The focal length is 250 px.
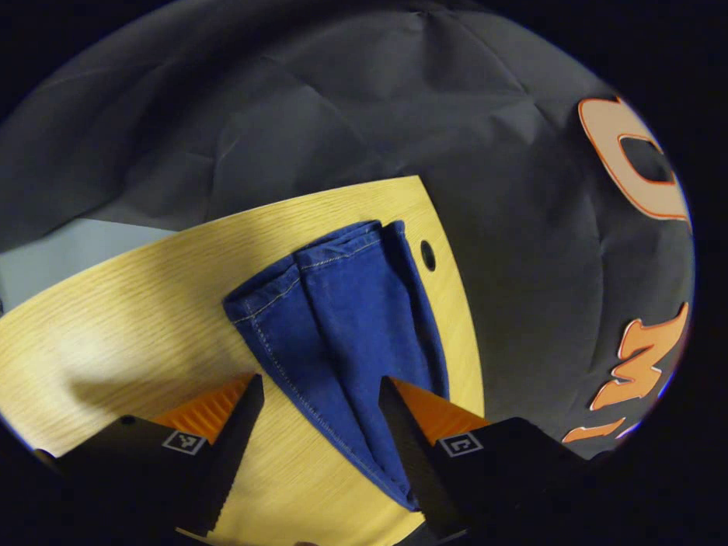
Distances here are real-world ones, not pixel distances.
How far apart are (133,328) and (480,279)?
0.583m

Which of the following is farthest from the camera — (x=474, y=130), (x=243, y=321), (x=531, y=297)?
(x=531, y=297)

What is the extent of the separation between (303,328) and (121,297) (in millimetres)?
127

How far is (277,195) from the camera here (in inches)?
21.70

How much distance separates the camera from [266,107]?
368 mm

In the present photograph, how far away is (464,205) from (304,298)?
41.7cm

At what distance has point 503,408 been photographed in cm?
65.9

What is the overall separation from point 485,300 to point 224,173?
2.328 ft

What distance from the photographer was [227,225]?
0.149m

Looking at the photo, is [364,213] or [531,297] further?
[531,297]

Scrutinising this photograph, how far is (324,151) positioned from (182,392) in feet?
1.720

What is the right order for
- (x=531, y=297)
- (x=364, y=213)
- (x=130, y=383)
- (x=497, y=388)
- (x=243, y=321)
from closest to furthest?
(x=130, y=383) → (x=243, y=321) → (x=364, y=213) → (x=531, y=297) → (x=497, y=388)

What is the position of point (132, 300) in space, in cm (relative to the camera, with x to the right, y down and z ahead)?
(-12.3, 1.7, 8.9)

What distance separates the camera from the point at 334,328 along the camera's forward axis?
192mm

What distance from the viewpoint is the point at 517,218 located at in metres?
0.404

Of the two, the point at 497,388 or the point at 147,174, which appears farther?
the point at 497,388

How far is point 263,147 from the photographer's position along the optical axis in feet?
1.461

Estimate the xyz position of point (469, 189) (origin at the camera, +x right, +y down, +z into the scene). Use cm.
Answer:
(21.5, -18.5, 43.7)

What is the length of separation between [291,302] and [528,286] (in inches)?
19.32

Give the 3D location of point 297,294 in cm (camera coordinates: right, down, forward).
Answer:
(-4.8, 1.8, 17.7)

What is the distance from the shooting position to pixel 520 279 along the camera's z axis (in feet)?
1.492

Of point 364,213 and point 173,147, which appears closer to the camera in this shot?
point 364,213

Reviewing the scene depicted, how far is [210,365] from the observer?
0.118 meters
